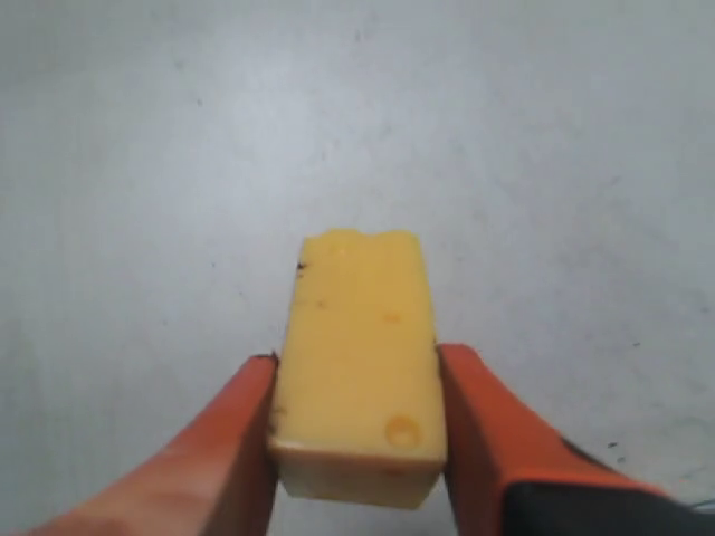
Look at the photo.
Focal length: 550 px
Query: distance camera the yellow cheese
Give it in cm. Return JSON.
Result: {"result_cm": 11.0}
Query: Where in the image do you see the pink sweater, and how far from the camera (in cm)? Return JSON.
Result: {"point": null, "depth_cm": null}
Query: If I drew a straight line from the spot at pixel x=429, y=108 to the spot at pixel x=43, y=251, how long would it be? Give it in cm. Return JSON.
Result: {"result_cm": 19.6}
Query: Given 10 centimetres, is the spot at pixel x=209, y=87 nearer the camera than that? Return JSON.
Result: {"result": false}
